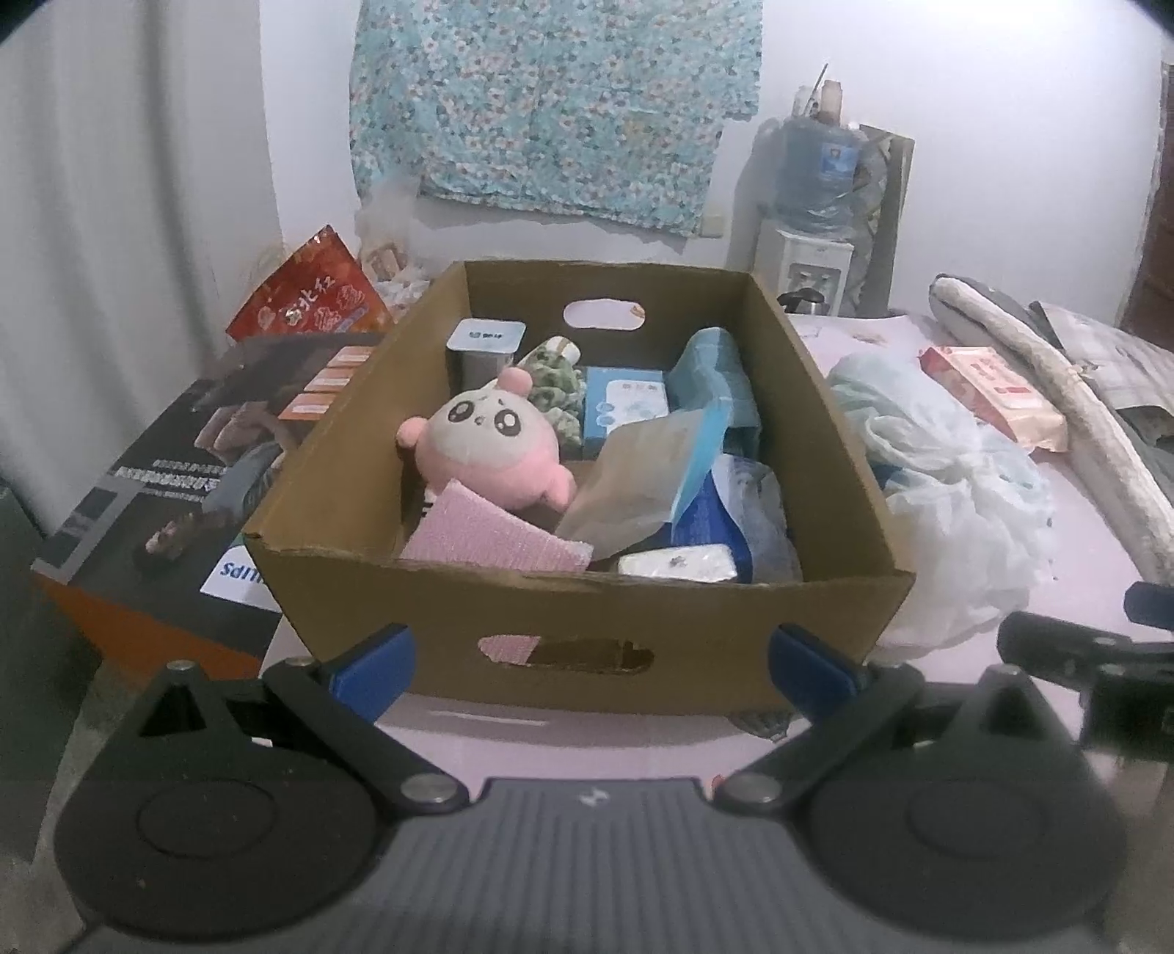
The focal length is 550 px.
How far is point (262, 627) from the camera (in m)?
0.350
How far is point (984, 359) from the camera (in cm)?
50.8
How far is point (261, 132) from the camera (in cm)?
96.7
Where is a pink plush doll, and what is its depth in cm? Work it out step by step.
Pixel: (491, 442)
Opposite edges: (435, 491), (553, 430)
Span in the image = √((553 − 435)² + (491 − 430)²) = 133 px
Physical span ≈ 8.7 cm
Depth = focal length × physical span ÷ span in the image = 550 × 8.7 ÷ 133 = 36.0 cm
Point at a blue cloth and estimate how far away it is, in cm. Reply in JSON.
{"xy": [564, 107], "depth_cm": 143.6}
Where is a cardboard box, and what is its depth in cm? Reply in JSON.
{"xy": [674, 647], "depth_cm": 22.4}
